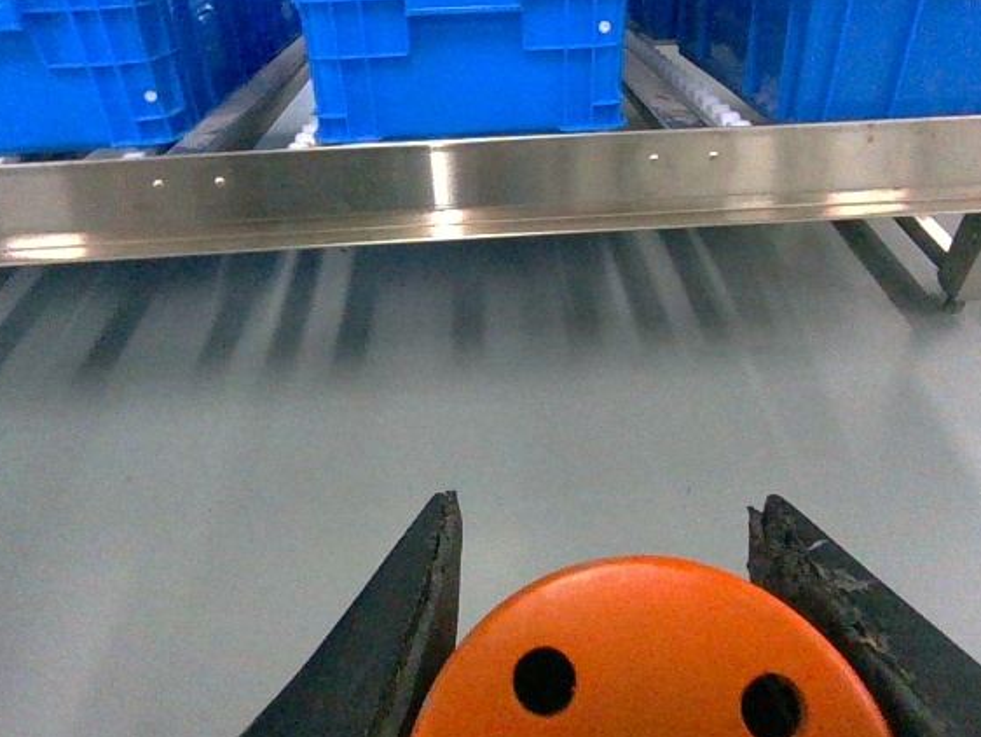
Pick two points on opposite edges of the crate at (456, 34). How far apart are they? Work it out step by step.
Real size ≈ 29.8 cm
Edge pixels: (307, 41), (623, 27)
Apparent size = sqrt((623 - 307)^2 + (41 - 27)^2) = 316 px
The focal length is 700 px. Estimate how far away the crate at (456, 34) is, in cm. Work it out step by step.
Depth = focal length * real size / apparent size = 700 * 29.8 / 316 = 66.0 cm
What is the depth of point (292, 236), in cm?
69.0
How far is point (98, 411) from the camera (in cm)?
92.1
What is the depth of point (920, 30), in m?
0.657
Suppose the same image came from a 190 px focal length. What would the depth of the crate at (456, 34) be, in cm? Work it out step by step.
Depth = focal length * real size / apparent size = 190 * 29.8 / 316 = 17.9 cm
